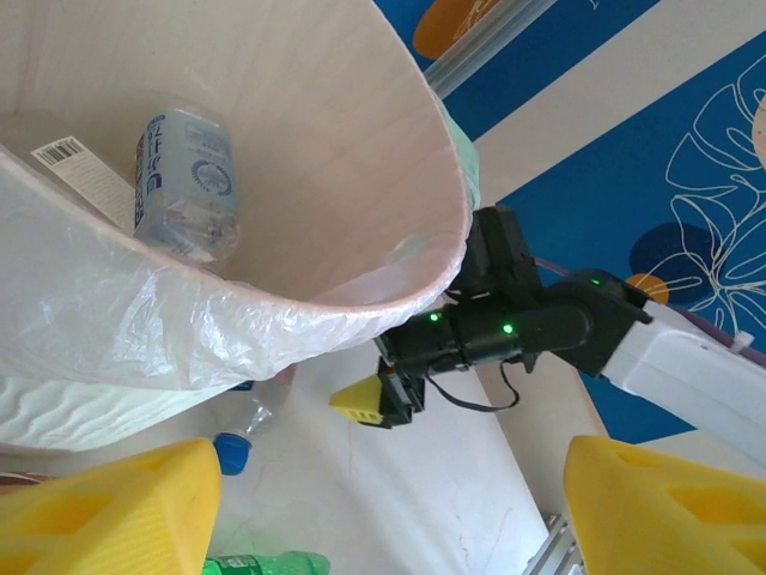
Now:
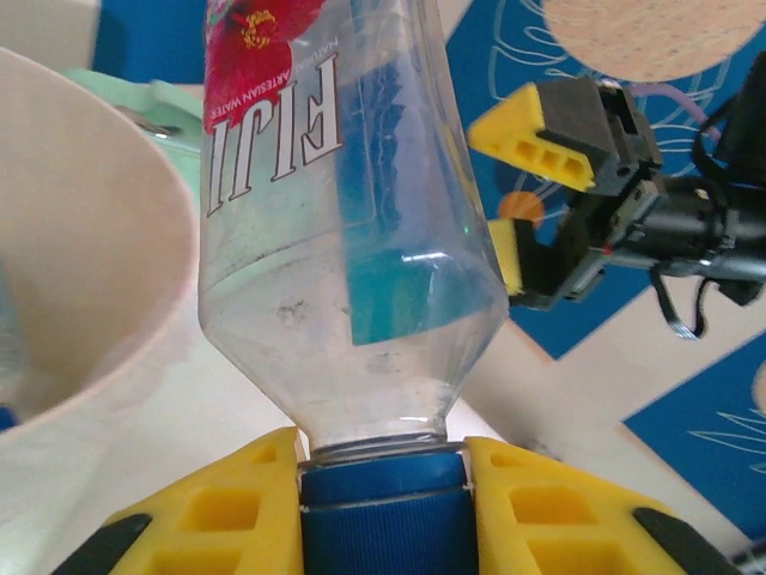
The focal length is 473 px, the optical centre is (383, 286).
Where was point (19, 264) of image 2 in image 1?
[241, 158]
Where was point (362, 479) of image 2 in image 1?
moved
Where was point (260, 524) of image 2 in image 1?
on the gripper
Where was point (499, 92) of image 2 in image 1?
[673, 177]
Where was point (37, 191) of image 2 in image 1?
[297, 102]
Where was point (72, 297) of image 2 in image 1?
[269, 206]
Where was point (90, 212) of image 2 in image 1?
[335, 139]
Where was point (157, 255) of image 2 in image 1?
[395, 201]
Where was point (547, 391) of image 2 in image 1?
hidden
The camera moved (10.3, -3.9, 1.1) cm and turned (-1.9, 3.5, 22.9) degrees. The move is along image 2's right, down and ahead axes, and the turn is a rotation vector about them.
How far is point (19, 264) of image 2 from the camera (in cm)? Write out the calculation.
Same point in image 1: (241, 158)
Lens distortion: small
With the camera's turn undone = (241, 158) rotated by (1.9, -3.5, -22.9) degrees = (165, 212)
Disparity in x = 165 - 19 = 146 px
Pixels from centre = 165 - 383 = -218 px
Depth = (focal length * move right - pixels from centre * move ahead) / disparity = (473 * 10.3 - (-218) * 1.1) / 146 = (4871.9 - (-239.8)) / 146 = 5111.7 / 146 = 35.0 cm
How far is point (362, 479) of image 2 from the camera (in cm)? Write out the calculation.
Same point in image 1: it moved, so can't triangulate
Depth by eye: about 7.3 cm
